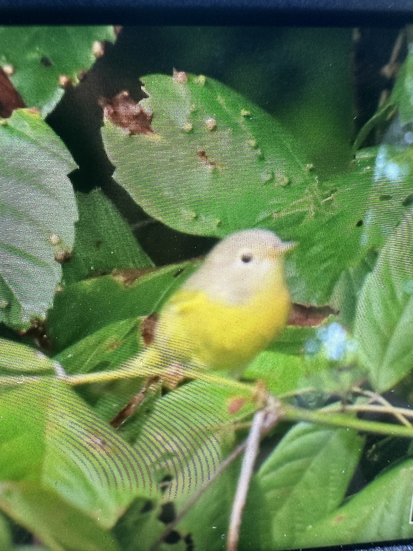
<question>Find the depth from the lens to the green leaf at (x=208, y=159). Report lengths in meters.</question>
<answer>Roughly 0.242 meters</answer>
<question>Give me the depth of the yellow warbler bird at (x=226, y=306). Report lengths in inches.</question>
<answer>Roughly 9.7 inches</answer>
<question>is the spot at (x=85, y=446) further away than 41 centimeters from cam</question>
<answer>No</answer>
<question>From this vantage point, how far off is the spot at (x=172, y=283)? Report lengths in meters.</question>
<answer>Roughly 0.247 meters</answer>
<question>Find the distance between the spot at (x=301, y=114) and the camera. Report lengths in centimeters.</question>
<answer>Roughly 24.3 centimeters</answer>
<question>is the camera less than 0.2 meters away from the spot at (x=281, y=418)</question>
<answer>No</answer>
